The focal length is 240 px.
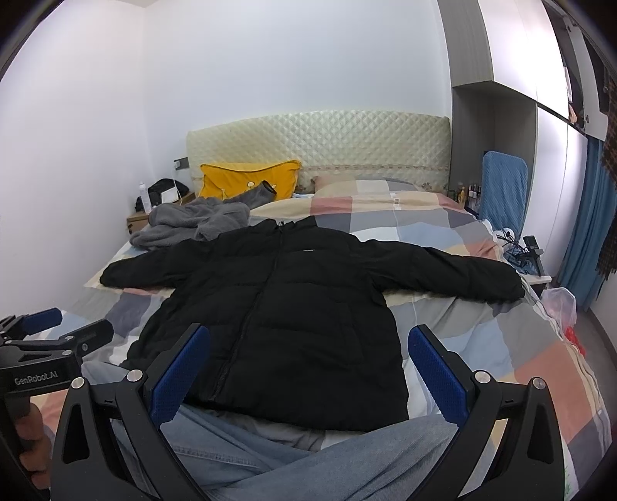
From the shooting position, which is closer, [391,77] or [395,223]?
[395,223]

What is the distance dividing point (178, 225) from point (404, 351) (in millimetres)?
960

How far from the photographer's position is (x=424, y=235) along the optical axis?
2.564 ft

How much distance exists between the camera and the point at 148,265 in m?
0.652

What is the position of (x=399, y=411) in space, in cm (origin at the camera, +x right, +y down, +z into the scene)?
(13.5, 22.6, 27.2)

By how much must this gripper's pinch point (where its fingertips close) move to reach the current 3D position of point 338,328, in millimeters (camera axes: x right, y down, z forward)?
(57, 97, 297)

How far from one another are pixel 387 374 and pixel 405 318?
17.4cm

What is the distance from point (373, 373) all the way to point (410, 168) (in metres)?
1.292

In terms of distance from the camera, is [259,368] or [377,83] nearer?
[259,368]

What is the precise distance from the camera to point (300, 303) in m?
0.474

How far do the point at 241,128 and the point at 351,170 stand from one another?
0.730 meters

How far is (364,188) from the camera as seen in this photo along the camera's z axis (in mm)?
1144

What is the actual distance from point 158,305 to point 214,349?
12.49 inches

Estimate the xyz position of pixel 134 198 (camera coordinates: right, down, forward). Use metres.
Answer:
(-1.292, -0.439, 1.386)

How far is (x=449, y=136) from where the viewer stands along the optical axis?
113.2 centimetres

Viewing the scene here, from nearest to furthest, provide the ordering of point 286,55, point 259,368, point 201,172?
1. point 259,368
2. point 286,55
3. point 201,172

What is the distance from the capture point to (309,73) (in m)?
1.122

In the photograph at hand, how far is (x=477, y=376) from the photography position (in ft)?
0.201

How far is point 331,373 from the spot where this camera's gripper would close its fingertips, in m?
0.254

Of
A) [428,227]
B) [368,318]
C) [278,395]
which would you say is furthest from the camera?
[428,227]

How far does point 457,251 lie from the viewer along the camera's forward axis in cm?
68.1

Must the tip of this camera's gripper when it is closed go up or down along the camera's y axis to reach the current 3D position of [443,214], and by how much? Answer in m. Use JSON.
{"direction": "up", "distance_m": 0.224}

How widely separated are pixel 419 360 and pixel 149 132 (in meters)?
2.104

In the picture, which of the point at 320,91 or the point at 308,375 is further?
the point at 320,91

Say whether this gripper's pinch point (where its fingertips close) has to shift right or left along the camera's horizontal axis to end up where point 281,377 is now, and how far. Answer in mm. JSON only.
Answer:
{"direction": "left", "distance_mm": 38}

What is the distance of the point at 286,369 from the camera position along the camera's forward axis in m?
0.327

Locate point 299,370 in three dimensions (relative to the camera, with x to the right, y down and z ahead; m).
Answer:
(-0.011, 0.171, 0.329)
